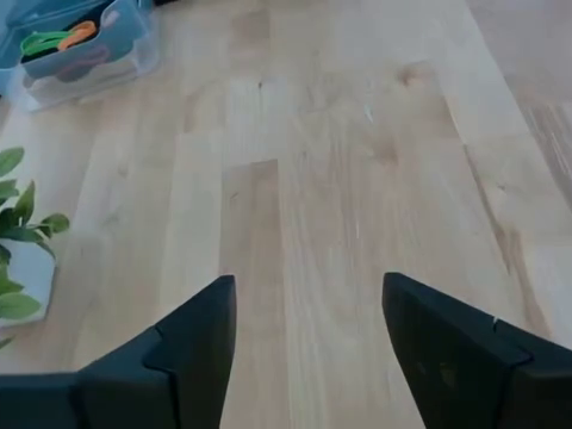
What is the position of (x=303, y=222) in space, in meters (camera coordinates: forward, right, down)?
(0.283, 0.012, 0.006)

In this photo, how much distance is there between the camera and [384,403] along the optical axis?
0.214 m

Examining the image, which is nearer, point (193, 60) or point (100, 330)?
point (100, 330)

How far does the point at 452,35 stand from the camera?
34.5cm

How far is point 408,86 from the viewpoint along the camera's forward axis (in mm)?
326

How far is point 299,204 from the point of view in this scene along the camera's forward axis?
11.47 inches

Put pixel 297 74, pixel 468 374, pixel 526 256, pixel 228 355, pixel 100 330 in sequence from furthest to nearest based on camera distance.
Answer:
pixel 297 74, pixel 100 330, pixel 526 256, pixel 228 355, pixel 468 374

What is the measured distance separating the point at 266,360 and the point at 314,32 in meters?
0.313

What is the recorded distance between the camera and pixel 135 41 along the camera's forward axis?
0.395 metres

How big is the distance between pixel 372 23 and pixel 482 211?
0.222 meters

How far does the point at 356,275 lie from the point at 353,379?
6.4cm

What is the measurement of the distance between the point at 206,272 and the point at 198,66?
0.235 metres

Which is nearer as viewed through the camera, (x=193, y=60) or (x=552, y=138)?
(x=552, y=138)

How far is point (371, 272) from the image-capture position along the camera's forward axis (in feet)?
0.832

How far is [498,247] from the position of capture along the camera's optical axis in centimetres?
24.4

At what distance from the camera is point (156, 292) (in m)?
0.279

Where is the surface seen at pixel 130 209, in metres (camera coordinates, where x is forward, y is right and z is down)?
(0.324, -0.133, -0.005)

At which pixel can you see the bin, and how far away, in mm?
(66, 48), 380 mm
